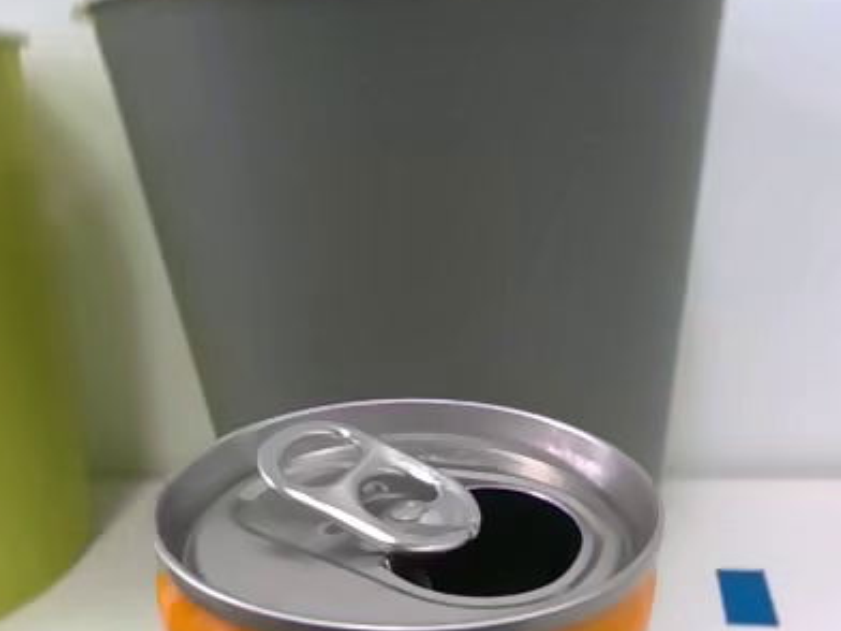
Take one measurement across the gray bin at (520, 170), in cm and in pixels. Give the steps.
Physical size ≈ 16.8 cm
Edge pixels: (133, 148), (693, 201)
Size in the image = √((693 - 133)² + (201 - 148)²) = 563 px
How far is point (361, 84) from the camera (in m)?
0.198
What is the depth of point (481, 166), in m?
0.210
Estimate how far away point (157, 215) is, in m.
0.254
